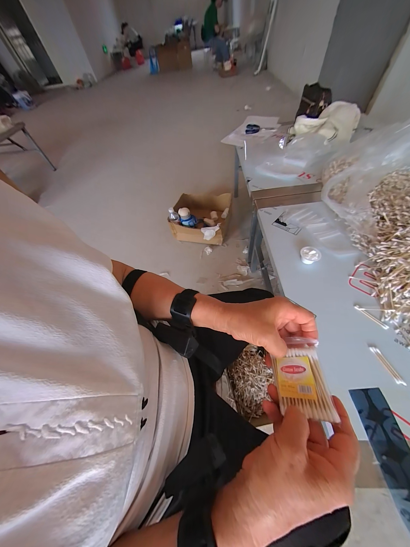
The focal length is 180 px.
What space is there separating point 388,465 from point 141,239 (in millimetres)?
1767

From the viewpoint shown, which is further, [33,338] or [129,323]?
[129,323]

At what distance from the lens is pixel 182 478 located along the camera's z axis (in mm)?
195

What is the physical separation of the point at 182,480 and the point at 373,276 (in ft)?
1.971

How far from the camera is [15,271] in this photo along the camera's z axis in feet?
0.453

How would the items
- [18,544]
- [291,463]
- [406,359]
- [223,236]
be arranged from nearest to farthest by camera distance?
1. [18,544]
2. [291,463]
3. [406,359]
4. [223,236]

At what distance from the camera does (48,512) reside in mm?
108

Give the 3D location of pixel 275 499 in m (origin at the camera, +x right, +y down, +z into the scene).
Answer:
(0.056, 0.181, 0.141)

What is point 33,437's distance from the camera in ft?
0.386

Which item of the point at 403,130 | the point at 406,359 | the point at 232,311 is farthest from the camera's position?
the point at 403,130

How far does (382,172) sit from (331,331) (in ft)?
1.857

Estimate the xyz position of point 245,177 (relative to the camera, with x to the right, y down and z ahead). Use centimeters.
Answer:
(19.1, -45.4, 83.0)

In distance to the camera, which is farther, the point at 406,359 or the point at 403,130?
the point at 403,130

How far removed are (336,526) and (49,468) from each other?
48.2cm

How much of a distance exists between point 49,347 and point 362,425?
0.503m

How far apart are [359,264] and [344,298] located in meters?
0.122

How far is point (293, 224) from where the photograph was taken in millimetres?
615

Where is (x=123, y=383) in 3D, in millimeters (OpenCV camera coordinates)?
(-75, 101, 163)

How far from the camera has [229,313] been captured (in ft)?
0.768

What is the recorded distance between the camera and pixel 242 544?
0.450ft

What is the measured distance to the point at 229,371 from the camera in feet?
2.469

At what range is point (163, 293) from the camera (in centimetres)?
28.0
